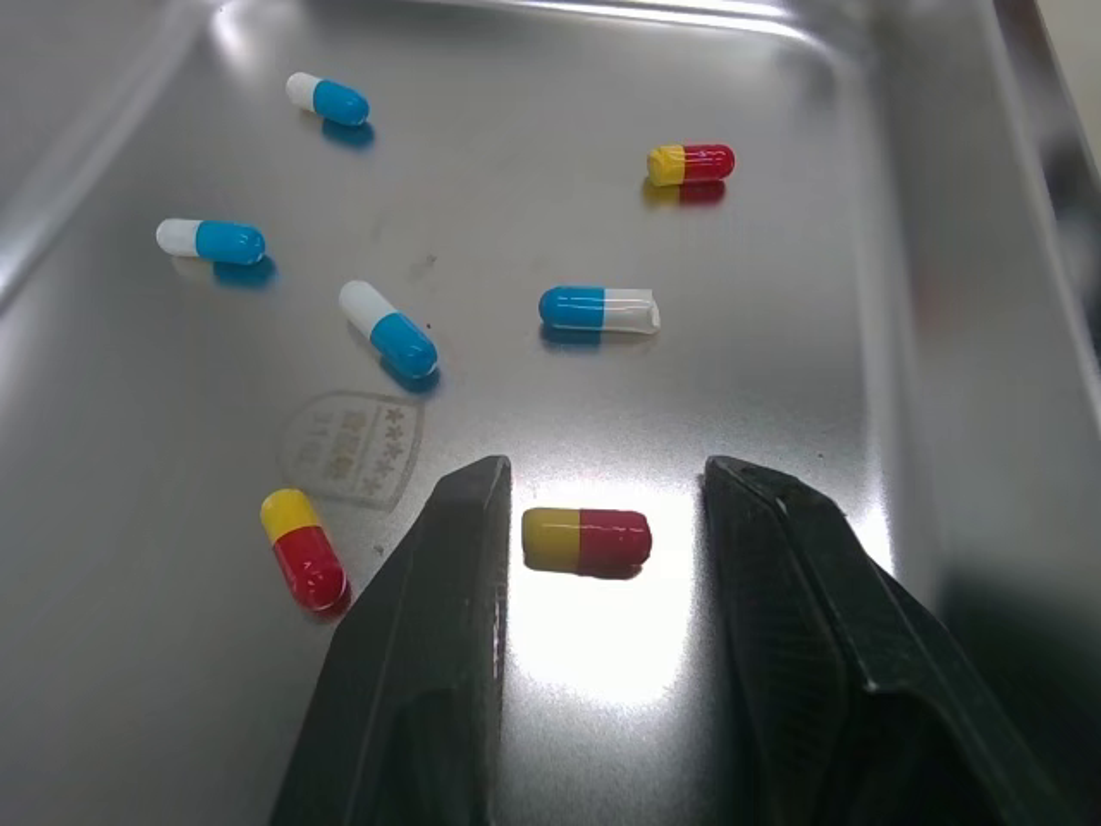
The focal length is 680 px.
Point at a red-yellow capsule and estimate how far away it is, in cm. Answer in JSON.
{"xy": [585, 541], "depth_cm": 9.8}
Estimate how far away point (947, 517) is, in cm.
9.6
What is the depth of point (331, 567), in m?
0.094
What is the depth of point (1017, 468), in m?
0.091
